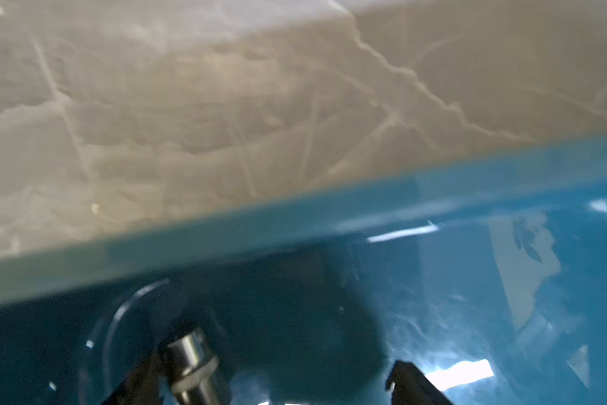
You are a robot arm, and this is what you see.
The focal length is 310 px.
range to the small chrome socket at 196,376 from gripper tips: 2 cm
